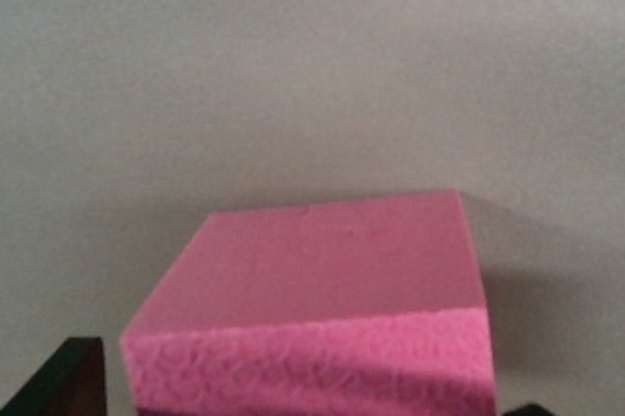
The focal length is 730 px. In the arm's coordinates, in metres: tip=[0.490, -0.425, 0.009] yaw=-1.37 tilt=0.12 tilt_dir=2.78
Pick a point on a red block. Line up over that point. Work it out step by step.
Red block: pixel (310, 381)
Going straight down, the gripper lands at: (318, 380)
Error right in the image ≈ 0.006 m
Error up in the image ≈ 0.028 m
Image right, in the arm's axes = (cos(yaw), sin(yaw)) = (cos(-1.37), sin(-1.37)) = (0.199, -0.980)
Image up, in the arm's axes = (-sin(yaw), cos(yaw)) = (0.980, 0.199)
Move = error right × image right + error up × image up = 0.006 × (0.199, -0.980) + 0.028 × (0.980, 0.199) = (0.029, 0.000) m
Goal = tip + move = (0.490, -0.425) + (0.029, 0.000) = (0.519, -0.425) m
Length of the move = √(0.029² + 0.000²) = 0.029 m
Lined up before the move (within 0.02 m)? 0.029 ≥ 0.02, so no
